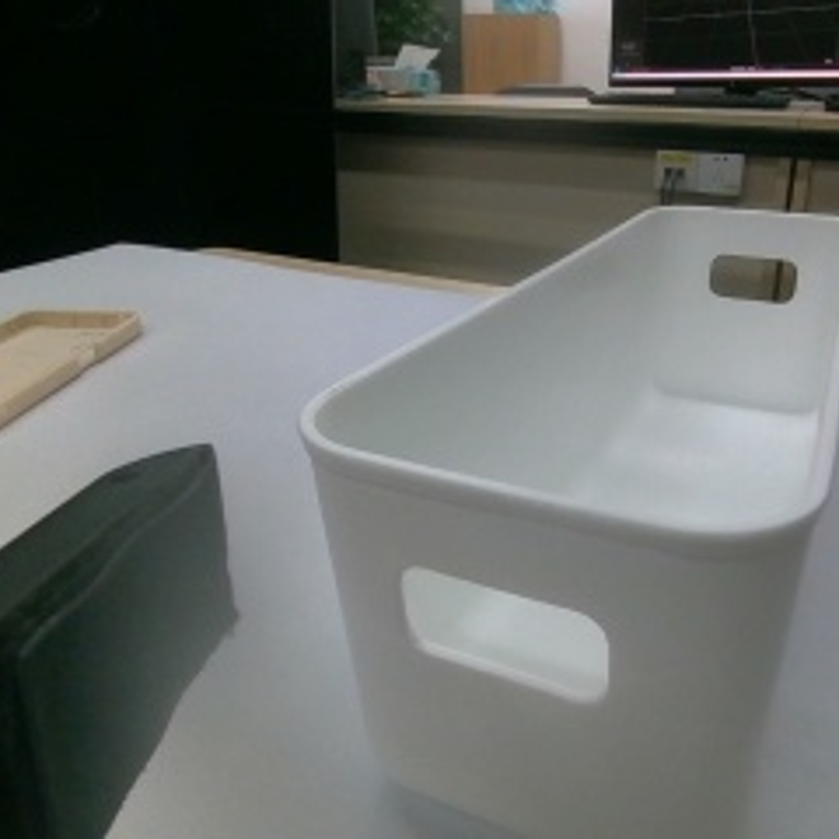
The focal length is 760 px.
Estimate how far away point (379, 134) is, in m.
1.377
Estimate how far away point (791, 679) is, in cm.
22.7
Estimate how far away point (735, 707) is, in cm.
12.9
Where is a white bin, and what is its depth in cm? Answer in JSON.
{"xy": [571, 459], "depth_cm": 30.5}
